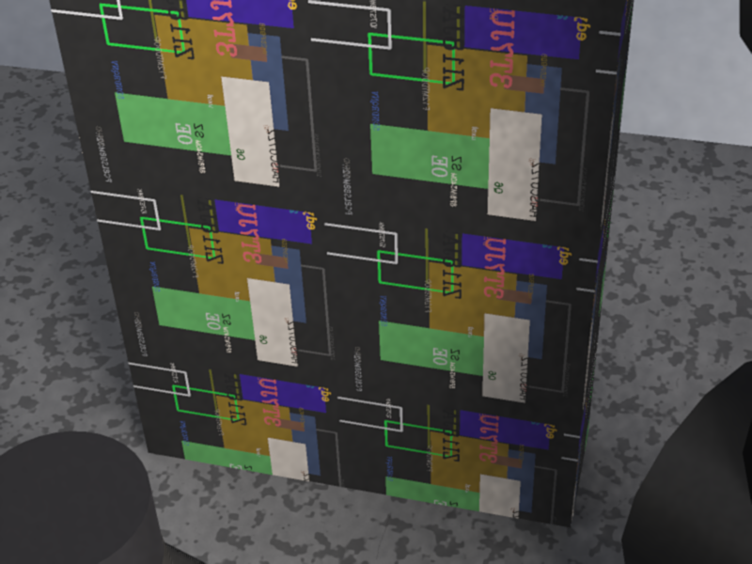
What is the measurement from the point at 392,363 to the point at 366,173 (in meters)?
0.096

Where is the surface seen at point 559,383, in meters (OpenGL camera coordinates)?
(0.072, -0.039, -0.542)

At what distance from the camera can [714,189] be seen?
30.23 inches

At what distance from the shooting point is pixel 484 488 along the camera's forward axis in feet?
1.958

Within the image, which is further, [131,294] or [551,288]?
[131,294]

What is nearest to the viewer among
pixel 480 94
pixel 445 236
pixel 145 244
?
pixel 480 94

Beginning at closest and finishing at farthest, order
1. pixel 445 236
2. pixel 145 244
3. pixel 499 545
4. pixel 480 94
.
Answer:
pixel 480 94 → pixel 445 236 → pixel 145 244 → pixel 499 545

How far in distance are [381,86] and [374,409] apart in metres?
0.163

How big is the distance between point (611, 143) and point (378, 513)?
0.217m

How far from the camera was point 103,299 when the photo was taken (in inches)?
28.27

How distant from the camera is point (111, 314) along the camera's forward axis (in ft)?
2.328

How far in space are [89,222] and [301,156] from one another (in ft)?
0.975

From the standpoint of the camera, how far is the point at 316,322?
55.4cm

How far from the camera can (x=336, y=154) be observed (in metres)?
0.493

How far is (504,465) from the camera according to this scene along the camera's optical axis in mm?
584

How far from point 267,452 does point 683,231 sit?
0.267 metres

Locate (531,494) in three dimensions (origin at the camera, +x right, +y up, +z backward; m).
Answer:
(0.066, -0.091, -0.592)

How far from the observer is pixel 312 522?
0.608 metres

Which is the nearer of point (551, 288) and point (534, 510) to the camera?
point (551, 288)

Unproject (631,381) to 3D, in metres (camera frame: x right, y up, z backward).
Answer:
(0.122, -0.047, -0.664)

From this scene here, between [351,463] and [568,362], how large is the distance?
12.3 cm

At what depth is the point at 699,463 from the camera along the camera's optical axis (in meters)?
0.393

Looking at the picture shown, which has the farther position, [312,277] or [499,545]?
[499,545]
